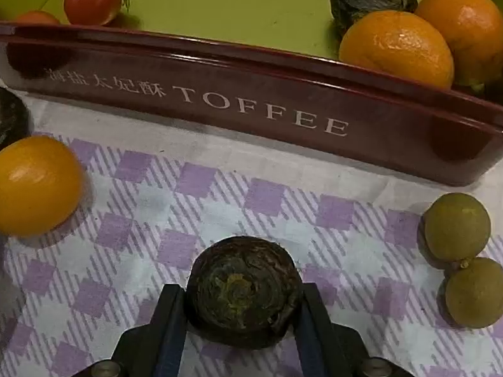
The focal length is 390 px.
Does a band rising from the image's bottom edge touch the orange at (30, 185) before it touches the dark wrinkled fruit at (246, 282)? no
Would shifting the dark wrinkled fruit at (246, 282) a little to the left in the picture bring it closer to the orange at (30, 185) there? yes
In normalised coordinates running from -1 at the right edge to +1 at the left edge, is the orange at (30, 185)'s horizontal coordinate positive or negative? positive
